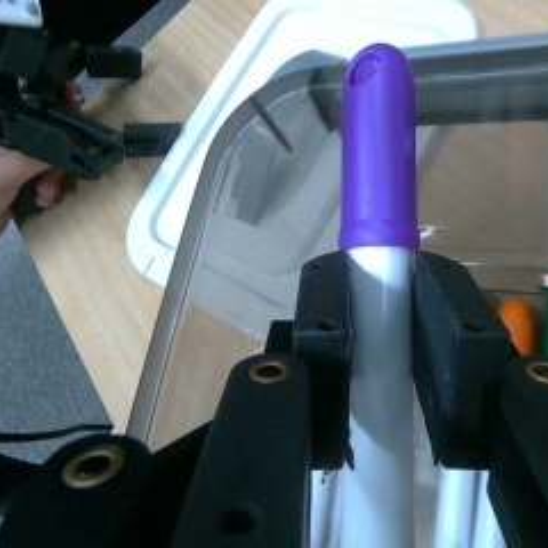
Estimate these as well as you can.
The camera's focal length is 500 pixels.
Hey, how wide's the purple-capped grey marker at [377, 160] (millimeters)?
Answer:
about 16 mm
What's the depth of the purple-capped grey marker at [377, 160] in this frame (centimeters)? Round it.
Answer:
about 11 cm
